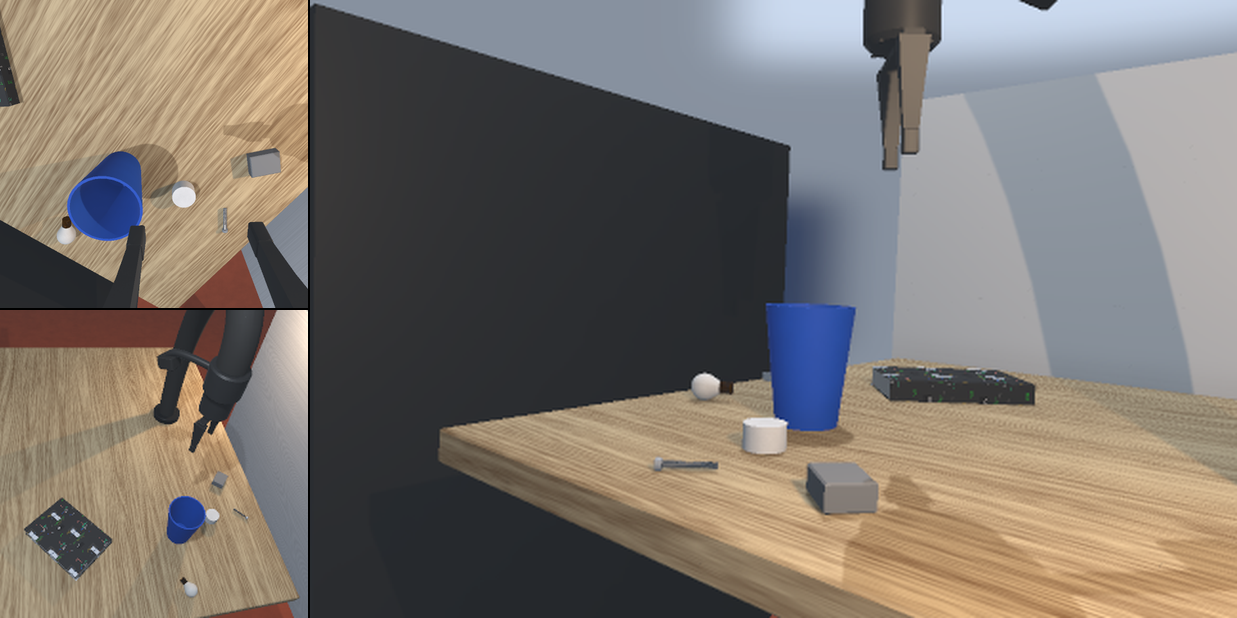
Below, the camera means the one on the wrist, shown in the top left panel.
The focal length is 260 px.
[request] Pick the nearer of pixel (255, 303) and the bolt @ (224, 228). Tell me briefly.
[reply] The bolt @ (224, 228), by the look of it.
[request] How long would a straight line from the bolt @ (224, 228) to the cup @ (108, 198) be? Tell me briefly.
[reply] Just about 0.197 m.
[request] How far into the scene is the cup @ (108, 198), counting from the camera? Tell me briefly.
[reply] 0.384 m.
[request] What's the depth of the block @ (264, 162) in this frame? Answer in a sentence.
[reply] The camera is 0.374 m from the block @ (264, 162).
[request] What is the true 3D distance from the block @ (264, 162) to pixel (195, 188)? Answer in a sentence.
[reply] The distance is about 0.111 m.
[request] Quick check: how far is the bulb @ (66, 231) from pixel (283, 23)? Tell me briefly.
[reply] 0.432 m or so.
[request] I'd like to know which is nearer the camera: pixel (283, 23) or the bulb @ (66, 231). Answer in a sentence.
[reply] Pixel (283, 23) is nearer the lens.
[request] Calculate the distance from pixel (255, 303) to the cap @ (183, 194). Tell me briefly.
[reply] Around 1.312 m, point to point.
